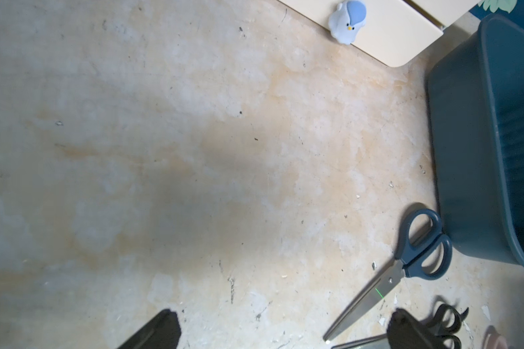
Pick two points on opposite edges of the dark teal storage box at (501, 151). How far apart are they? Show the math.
Physical size: about 20.6 cm
Edges: (479, 27), (522, 265)
Size in the image = sqrt((522 - 479)^2 + (265 - 27)^2) = 242 px
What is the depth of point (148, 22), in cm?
15.8
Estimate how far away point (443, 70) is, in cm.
24.6
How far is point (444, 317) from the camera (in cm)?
23.0
